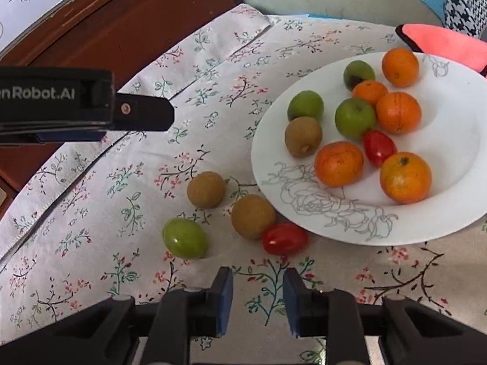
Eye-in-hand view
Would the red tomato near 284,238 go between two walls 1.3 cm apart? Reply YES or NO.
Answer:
NO
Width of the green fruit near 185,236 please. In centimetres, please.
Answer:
3.2
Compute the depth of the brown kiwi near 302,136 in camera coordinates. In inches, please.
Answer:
8.8
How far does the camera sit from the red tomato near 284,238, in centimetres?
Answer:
18.8
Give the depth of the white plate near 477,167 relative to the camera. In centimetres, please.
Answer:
17.0
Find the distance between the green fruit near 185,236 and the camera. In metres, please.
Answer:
0.209
